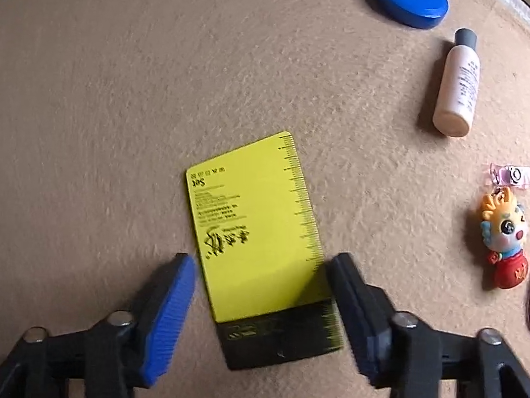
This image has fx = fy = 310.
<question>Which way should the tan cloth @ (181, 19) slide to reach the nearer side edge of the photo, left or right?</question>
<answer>Left</answer>
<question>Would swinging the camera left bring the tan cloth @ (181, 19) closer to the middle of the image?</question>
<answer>Yes</answer>
